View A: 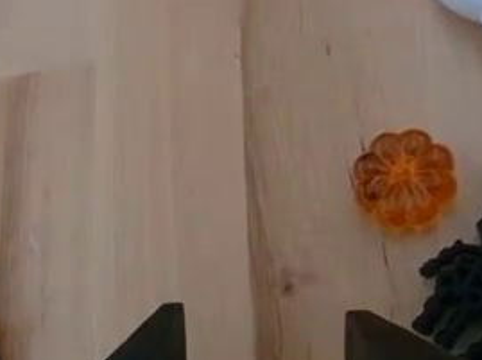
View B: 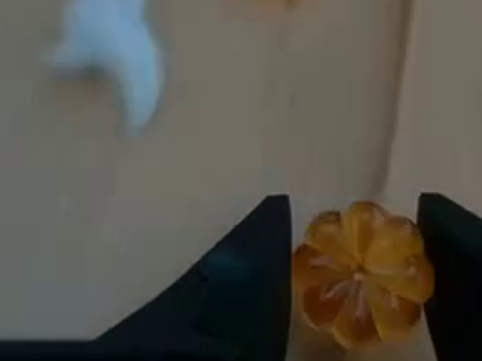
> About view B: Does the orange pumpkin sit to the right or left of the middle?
right
